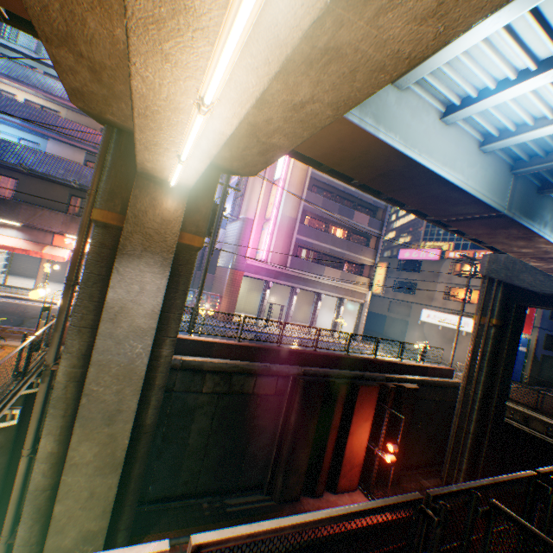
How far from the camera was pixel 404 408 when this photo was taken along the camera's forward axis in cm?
1666

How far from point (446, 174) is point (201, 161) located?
619 cm

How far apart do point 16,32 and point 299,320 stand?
35.5 meters

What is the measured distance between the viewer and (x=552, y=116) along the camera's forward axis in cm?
638

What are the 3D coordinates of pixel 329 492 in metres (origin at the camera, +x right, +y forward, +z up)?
(2.85, 14.83, -11.56)

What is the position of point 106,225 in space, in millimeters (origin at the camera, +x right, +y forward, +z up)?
(-4984, 8117, 1509)

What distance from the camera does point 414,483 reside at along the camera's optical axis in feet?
56.8

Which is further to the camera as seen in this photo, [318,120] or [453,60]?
[453,60]

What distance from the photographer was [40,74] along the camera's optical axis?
66.5 feet

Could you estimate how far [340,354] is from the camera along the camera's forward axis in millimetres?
15789

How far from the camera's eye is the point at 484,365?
17.7m

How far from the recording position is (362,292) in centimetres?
2952

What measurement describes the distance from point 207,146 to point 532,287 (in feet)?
63.9

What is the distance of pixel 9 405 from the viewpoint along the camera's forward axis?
6.46 meters

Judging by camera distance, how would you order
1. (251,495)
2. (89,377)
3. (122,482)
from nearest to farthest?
(89,377), (122,482), (251,495)

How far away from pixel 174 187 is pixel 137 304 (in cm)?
371

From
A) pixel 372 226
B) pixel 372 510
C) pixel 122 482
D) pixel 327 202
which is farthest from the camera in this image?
pixel 372 226

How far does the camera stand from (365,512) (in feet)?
8.21

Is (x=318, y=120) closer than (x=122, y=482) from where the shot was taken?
Yes

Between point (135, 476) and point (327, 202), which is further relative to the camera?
point (327, 202)

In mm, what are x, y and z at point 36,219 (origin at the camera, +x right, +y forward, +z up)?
(-14607, 16844, 3448)

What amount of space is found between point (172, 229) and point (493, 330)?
65.7 feet

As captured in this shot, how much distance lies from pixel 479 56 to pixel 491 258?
16422 millimetres
